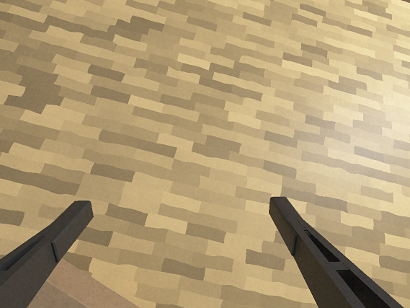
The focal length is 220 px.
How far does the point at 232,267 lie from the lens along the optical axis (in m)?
0.247

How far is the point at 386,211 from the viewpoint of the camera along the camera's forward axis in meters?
0.292

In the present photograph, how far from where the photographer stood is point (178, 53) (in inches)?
12.47

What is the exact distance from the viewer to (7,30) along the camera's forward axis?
0.953ft

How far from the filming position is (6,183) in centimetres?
24.0

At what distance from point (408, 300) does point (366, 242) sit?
0.250ft

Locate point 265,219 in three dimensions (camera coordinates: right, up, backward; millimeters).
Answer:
(73, -78, -267)

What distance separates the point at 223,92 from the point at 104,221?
21.8 cm

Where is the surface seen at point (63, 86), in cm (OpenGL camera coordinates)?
(-17.6, 8.4, -27.9)

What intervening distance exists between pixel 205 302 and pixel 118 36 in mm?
348

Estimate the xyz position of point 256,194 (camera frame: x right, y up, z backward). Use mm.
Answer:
(63, -50, -274)

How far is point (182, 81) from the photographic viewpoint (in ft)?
1.000

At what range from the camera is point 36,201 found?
239mm

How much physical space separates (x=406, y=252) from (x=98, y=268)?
36.5 centimetres

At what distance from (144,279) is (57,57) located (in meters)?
0.290

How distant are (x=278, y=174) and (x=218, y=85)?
0.145 m

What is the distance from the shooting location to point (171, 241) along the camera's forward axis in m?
0.246

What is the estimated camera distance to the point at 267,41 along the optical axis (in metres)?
0.346
